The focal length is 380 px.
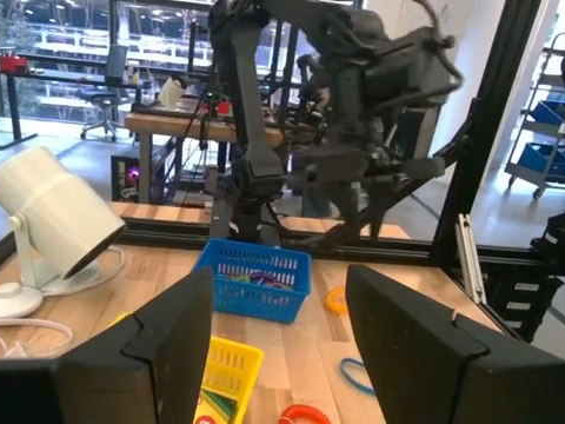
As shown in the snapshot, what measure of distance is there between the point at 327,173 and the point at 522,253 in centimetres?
55.3

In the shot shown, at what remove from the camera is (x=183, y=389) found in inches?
2.84

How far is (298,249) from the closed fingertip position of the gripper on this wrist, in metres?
0.569

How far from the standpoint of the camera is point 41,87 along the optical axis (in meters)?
3.502

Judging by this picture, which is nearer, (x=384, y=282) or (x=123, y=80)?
(x=384, y=282)

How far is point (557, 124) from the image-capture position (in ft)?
12.403

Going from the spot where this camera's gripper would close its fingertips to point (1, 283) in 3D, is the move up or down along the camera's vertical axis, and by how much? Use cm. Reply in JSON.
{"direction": "down", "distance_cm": 7.5}

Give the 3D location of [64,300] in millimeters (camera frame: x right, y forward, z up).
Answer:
(-283, 469, -115)

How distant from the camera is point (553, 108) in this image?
379.2 cm

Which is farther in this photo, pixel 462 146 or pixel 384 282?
pixel 462 146

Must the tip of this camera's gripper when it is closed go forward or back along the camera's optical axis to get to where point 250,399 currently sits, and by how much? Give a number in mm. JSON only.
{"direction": "forward", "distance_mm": 267}

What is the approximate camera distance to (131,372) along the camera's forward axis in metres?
0.048

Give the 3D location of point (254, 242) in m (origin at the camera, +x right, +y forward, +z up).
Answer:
(-0.049, 0.655, -0.052)

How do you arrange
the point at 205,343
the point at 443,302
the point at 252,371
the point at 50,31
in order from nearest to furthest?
the point at 205,343, the point at 252,371, the point at 443,302, the point at 50,31

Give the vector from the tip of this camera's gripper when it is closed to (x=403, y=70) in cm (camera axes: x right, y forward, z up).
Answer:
(11.7, 27.6, 15.9)

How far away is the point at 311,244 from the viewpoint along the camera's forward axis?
68.2 centimetres

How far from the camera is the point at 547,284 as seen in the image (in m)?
0.747

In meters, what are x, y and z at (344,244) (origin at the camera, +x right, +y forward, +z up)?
(0.112, 0.713, -0.060)

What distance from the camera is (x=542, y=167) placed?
393.2 cm

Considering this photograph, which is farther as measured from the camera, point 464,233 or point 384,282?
point 464,233

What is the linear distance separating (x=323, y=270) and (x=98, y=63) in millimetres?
3669

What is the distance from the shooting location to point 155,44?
3473 millimetres

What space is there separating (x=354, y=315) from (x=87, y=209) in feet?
1.470

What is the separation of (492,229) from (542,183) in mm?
1225

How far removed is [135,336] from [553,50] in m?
4.745

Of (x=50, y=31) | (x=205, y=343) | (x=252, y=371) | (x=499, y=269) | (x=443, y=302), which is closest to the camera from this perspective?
(x=205, y=343)

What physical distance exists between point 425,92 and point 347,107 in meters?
0.081
